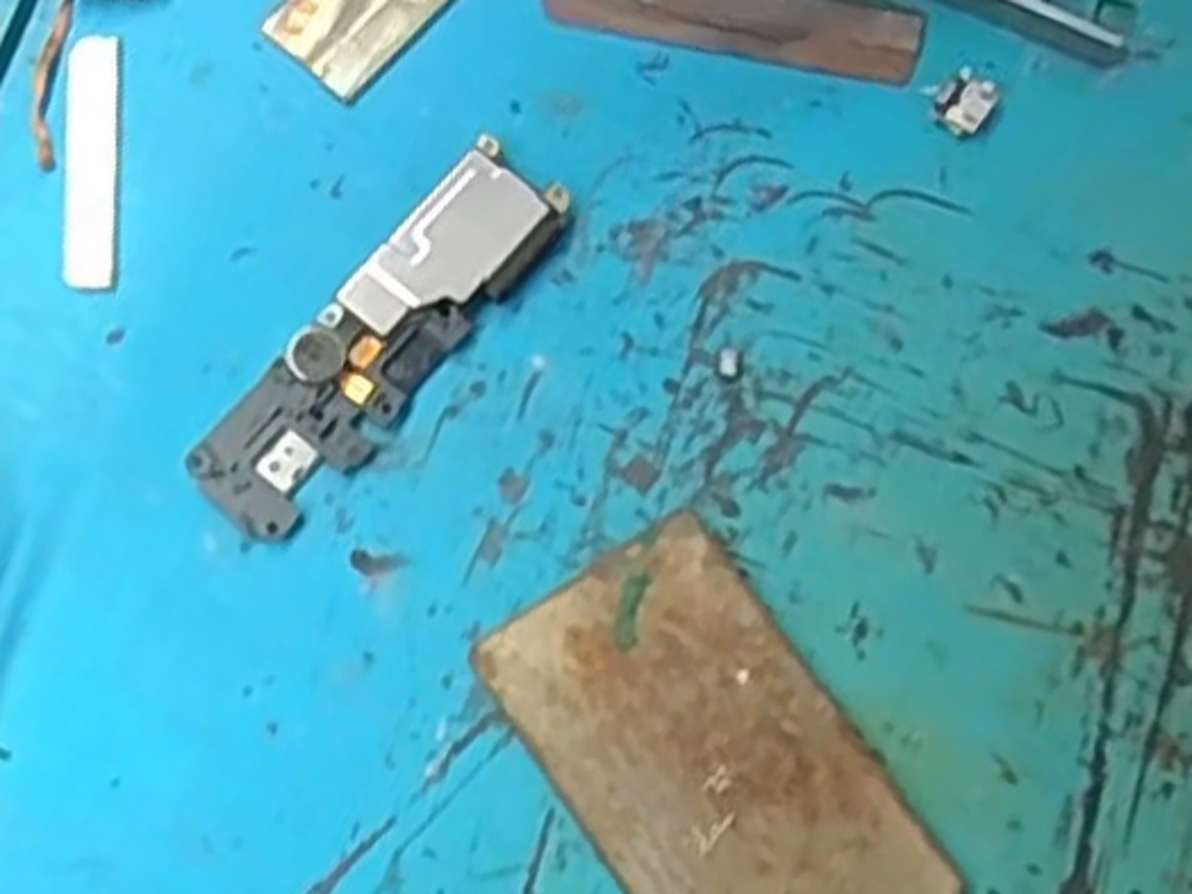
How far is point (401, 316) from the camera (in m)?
0.199
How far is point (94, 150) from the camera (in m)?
0.205
